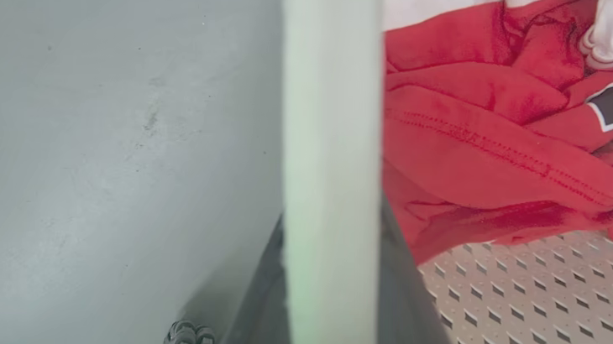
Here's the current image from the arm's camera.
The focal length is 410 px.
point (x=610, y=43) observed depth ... 6.7 inches
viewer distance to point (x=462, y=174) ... 7.8 inches
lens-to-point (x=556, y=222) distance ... 8.1 inches
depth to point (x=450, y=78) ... 8.0 inches
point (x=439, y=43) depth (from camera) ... 8.6 inches
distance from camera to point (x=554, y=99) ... 7.6 inches
